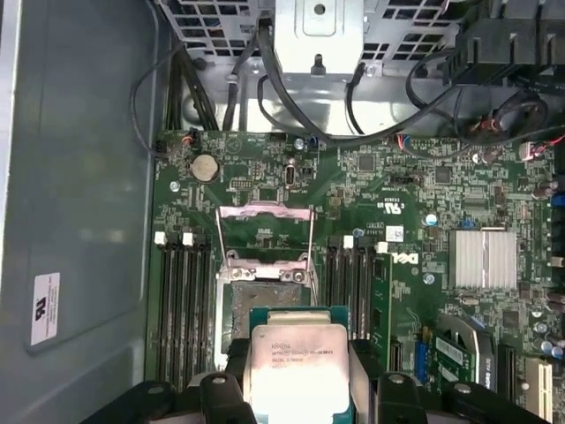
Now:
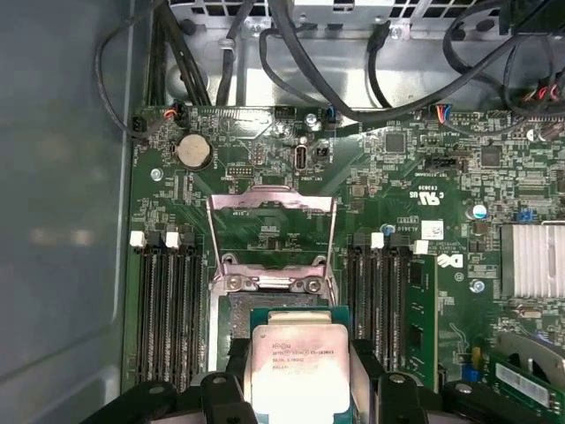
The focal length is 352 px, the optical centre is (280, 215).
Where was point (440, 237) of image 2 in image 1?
[401, 239]
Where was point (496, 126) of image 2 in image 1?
[448, 151]
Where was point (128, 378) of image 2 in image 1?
[151, 348]
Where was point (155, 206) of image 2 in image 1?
[173, 211]
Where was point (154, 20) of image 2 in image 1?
[173, 59]
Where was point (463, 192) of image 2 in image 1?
[420, 203]
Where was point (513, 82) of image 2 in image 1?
[463, 114]
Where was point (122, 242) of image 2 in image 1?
[147, 239]
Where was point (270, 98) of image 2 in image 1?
[267, 124]
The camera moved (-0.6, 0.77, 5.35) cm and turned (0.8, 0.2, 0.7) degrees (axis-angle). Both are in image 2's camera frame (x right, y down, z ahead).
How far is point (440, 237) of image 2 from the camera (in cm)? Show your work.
Match in image 1: (401, 239)
Lens distortion: small
Corrected for the turn = (401, 239) rotated by (-0.8, -0.2, -0.7) degrees = (400, 242)
Shift in x = 400 − 440 = -40 px
Pixels from centre = 400 − 280 = 120 px
Depth = (focal length × move right − pixels from centre × move ahead) / shift = (352 × (-0.6) − 120 × 5.35) / (-40) = (-211.2 − 642) / (-40) = -853.2 / (-40) = 21.3 cm
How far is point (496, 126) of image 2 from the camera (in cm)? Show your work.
Match in image 1: (448, 151)
Lens distortion: small
Corrected for the turn = (448, 151) rotated by (-0.8, -0.2, -0.7) degrees = (445, 154)
Shift in x = 445 − 496 = -51 px
Pixels from centre = 445 − 280 = 165 px
Depth = (focal length × move right − pixels from centre × move ahead) / shift = (352 × (-0.6) − 165 × 5.35) / (-51) = (-211.2 − 882.75) / (-51) = -1093.95 / (-51) = 21.4 cm
